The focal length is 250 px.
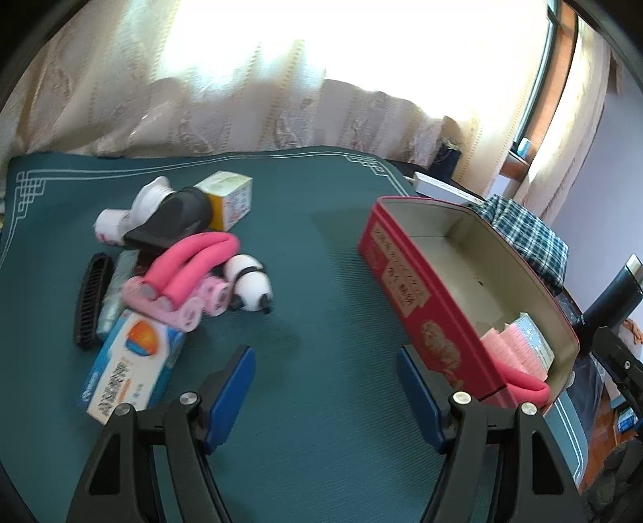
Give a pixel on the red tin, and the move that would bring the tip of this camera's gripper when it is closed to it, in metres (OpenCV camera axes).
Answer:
(406, 290), offset (0.068, -0.028, 0.067)

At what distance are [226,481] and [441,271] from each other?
0.289 m

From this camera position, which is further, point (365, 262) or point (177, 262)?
point (365, 262)

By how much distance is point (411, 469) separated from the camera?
0.124 m

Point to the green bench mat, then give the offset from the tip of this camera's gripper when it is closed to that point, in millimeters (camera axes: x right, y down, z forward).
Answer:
(321, 402), offset (-2, 45, 19)

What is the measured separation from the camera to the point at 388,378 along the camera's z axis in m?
0.170

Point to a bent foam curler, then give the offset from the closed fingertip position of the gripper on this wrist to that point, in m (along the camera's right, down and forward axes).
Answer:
[193, 264], offset (-0.087, -0.046, 0.016)

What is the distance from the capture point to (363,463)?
125 mm

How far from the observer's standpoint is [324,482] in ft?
0.370

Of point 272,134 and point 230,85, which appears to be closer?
point 230,85

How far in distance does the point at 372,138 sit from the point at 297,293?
0.444 m

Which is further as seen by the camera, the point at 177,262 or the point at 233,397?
the point at 177,262

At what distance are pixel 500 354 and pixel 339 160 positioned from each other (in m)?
0.394

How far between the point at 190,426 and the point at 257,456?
82 mm

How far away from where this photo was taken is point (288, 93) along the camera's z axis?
1.030ft

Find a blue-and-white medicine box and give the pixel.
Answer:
(128, 369)

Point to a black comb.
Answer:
(91, 300)

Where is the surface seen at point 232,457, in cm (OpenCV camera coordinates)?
(-5.5, 10.5, 11.3)

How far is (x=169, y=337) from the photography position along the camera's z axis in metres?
0.140

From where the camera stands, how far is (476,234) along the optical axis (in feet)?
0.969

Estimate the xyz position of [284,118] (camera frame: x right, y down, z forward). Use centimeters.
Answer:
(-7.0, -28.2, 35.4)

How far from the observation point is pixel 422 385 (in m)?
0.080
